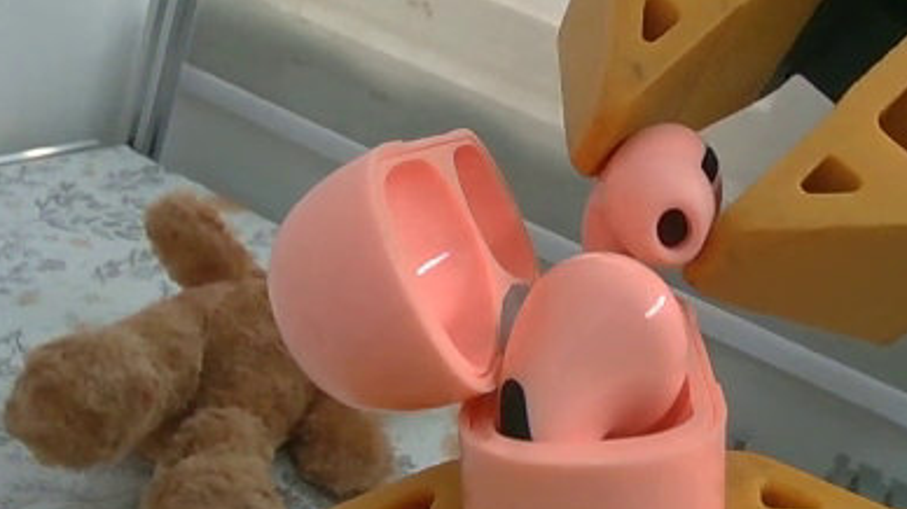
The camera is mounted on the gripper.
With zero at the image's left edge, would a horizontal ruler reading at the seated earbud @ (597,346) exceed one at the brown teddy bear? yes
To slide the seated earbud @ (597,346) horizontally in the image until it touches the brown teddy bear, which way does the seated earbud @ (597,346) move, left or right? left
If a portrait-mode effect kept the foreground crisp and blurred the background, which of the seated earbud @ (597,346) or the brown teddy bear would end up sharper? the seated earbud
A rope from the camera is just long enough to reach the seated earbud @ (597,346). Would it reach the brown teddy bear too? no
